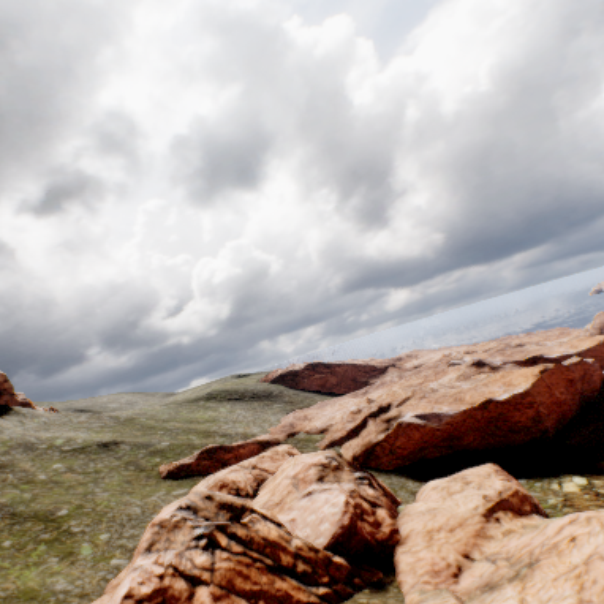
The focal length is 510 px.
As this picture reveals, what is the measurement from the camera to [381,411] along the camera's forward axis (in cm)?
7006

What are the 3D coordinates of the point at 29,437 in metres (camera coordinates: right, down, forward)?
(-37.15, 18.65, 63.60)

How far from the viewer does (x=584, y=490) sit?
49.1 metres

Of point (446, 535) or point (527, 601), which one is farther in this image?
point (446, 535)

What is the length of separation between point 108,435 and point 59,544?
3284 cm

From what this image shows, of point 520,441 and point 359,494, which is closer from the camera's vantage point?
point 359,494

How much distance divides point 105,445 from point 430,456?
138 feet

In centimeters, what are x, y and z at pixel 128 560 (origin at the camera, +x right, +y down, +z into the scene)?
(-1332, 2003, 3525)

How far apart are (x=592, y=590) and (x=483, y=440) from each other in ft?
118

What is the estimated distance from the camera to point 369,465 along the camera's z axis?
58186 millimetres

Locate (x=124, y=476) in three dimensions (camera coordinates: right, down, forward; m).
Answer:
(-20.73, 20.59, 54.71)

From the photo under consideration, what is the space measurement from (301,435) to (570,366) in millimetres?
36657

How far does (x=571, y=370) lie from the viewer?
68.8 metres

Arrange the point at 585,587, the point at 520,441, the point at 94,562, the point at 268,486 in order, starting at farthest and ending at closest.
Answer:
the point at 520,441
the point at 268,486
the point at 94,562
the point at 585,587

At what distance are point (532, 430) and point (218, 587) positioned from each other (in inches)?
1945

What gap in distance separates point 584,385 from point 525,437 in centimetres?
1661

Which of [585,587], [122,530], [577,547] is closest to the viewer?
[585,587]

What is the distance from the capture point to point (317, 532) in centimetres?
3648

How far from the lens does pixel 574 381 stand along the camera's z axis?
227 ft

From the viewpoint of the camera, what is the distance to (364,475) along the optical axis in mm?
43643

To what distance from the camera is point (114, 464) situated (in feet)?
191

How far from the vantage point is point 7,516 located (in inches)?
1666
